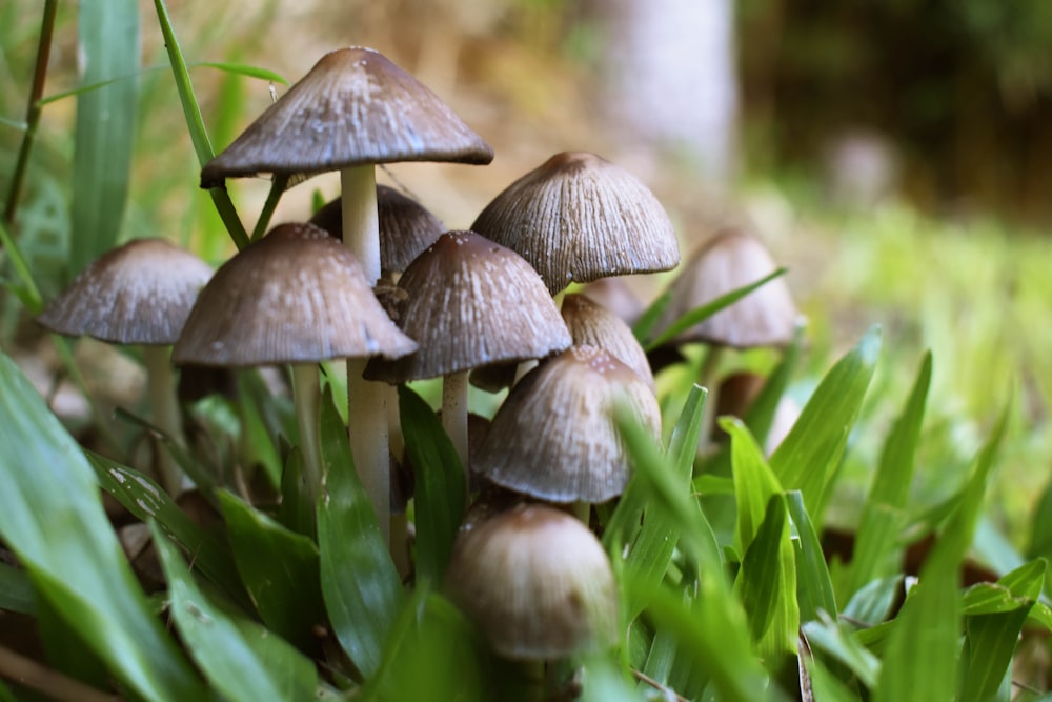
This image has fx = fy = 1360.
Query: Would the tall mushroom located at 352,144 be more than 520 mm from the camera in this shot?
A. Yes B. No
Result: B
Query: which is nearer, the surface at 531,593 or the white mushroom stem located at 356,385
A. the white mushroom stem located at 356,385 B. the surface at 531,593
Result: B
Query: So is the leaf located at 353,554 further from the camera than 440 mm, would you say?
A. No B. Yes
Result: A
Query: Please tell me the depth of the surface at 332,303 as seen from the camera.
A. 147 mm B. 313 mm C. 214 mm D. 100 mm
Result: C
